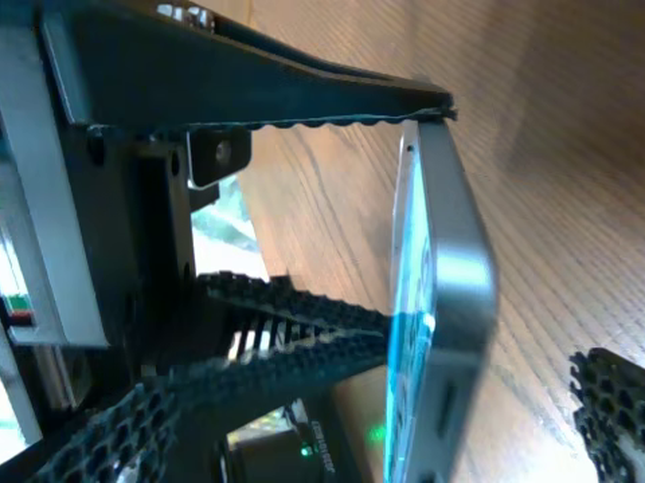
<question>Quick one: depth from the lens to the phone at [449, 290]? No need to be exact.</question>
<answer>approximately 5 cm</answer>
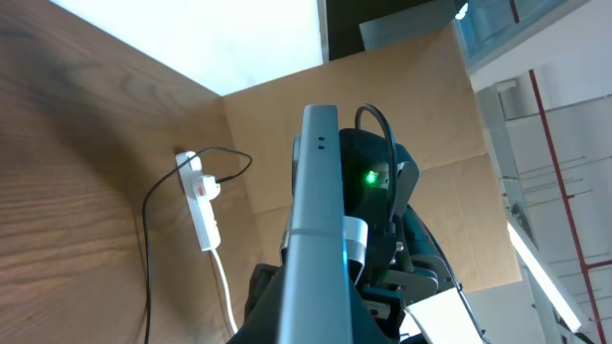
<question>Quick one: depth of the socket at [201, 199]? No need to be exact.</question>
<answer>approximately 65 cm</answer>
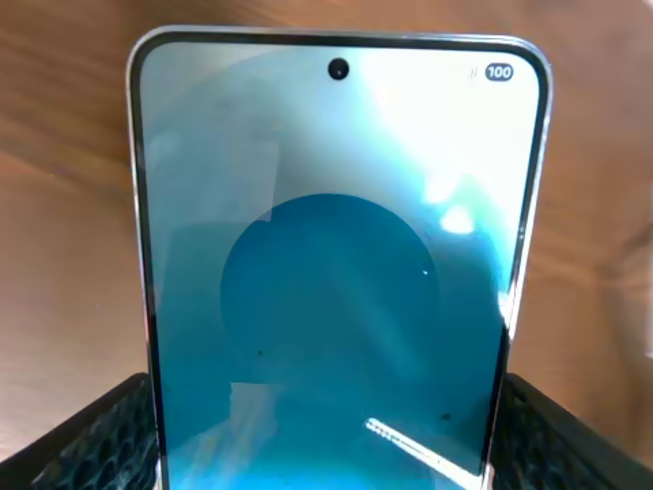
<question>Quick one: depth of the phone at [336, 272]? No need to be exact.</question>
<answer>approximately 8 cm</answer>
